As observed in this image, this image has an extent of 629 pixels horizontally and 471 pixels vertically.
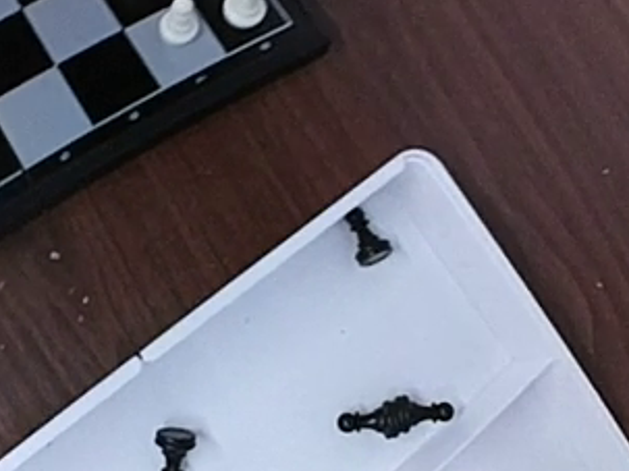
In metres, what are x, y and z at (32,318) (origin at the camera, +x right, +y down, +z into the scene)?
(-0.111, 0.031, 0.261)

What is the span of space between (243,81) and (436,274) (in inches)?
4.58

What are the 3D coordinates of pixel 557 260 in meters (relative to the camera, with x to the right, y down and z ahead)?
(0.117, 0.011, 0.327)

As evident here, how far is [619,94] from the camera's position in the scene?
1.181ft

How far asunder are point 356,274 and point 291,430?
0.070 metres

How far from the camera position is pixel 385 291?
296 millimetres

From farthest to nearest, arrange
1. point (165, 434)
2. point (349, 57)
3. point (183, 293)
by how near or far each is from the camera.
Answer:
point (349, 57) > point (183, 293) > point (165, 434)

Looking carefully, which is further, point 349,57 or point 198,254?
point 349,57

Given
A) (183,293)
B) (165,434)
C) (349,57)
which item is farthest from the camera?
(349,57)

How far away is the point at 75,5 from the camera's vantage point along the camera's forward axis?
27.4 cm

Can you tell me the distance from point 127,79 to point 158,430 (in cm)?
14.0

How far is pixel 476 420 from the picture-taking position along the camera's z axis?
0.275 metres

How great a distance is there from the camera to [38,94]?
0.862 ft

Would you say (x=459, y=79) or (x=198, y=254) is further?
(x=459, y=79)

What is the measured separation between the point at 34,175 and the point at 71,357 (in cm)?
7.3

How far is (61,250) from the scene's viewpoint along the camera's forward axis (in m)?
0.269

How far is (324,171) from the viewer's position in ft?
0.999

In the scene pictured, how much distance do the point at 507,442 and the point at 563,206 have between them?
119 mm

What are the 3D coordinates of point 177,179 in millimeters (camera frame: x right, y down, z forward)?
(-56, -23, 287)

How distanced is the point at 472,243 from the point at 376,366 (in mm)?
64

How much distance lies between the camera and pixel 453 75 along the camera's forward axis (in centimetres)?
33.2

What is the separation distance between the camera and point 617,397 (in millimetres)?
322

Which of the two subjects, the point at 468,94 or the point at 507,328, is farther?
the point at 468,94
